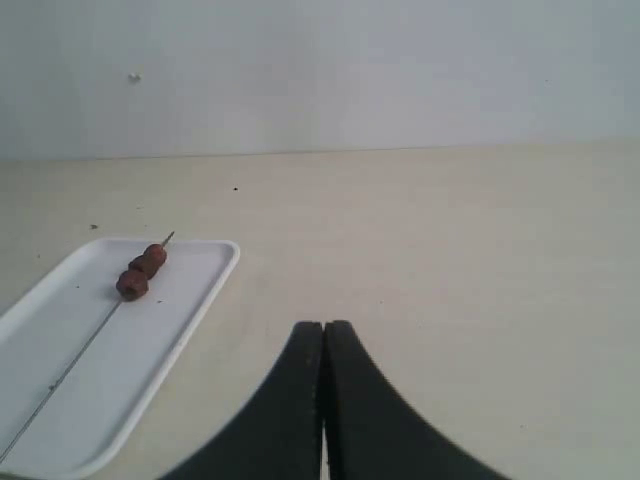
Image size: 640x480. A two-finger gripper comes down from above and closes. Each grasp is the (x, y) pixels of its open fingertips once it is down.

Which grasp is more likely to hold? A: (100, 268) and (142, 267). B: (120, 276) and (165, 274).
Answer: B

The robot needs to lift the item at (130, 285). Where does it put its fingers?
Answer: [[111, 287], [176, 266]]

